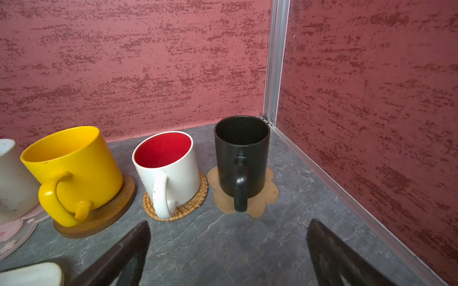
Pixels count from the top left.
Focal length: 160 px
if the hand moves 8 centimeters straight ahead, does it still fall short of the white mug @ 164,160
(Y/N) Y.
Does the yellow mug @ 69,160 lie on the left-hand or right-hand side of the gripper? Left.
If the end effector travels 6 centimeters straight along where it's pointed, does it stop short of the tan coaster @ 185,209? (Y/N) Y.
What is the depth value of the yellow mug @ 69,160? ~19.1 centimeters.
What lateral offset separates the tan coaster @ 185,209 from the gripper's fingertips? 6.3 centimeters to the left.
Is the gripper currently to the right of the white mug @ 164,160, so that it must move left? (Y/N) Y.
